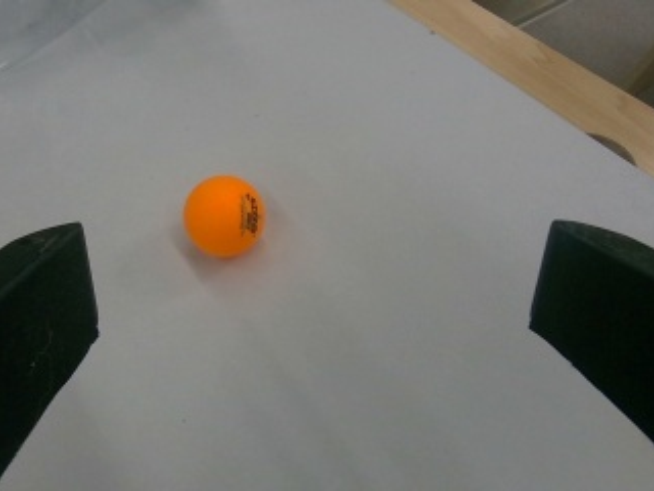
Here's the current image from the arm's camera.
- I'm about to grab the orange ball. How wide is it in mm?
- Around 38 millimeters.
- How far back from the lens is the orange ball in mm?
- Around 205 millimeters.
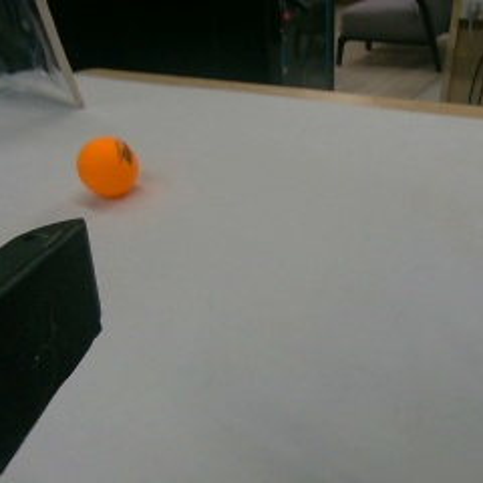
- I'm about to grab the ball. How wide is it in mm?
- Around 38 millimeters.
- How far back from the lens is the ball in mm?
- Around 285 millimeters.
